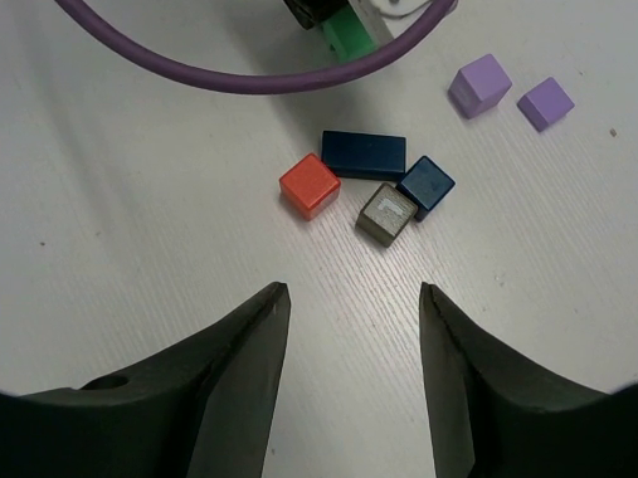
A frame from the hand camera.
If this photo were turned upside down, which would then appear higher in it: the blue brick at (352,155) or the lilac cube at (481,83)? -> the blue brick
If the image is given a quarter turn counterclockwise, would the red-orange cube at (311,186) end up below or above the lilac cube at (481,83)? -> below
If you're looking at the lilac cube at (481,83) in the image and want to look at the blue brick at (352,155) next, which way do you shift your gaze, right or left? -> left
